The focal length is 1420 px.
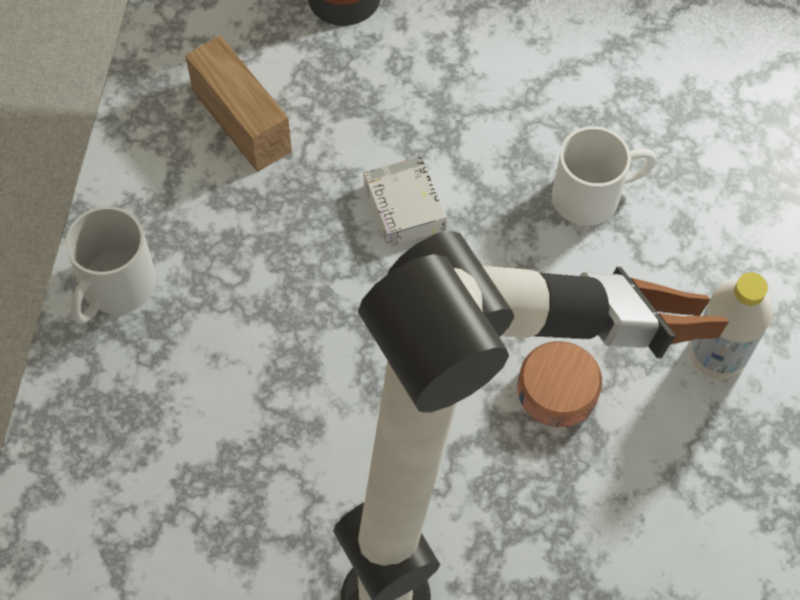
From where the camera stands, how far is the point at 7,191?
2372 mm

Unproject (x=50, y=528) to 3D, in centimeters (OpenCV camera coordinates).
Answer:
(-34.5, 22.6, 140.6)

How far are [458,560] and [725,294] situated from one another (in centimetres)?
36.9

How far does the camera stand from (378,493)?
3.441ft

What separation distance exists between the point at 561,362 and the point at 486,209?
0.706 feet

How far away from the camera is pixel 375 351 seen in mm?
1496

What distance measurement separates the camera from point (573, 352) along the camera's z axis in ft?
4.789

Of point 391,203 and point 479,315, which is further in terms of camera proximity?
point 391,203

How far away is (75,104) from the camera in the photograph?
2452mm

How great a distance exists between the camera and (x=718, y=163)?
160.6 centimetres

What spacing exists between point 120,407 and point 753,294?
0.645 m

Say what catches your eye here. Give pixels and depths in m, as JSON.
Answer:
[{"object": "box", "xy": [404, 201], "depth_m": 1.545}, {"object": "bottle", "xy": [741, 329], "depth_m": 1.388}]

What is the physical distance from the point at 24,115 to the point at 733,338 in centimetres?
146.8

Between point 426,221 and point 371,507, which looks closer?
point 371,507

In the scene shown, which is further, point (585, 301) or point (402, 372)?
point (585, 301)

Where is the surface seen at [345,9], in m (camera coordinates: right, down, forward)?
(-0.064, -0.339, 1.658)

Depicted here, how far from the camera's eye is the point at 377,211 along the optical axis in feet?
5.071

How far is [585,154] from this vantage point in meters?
1.570
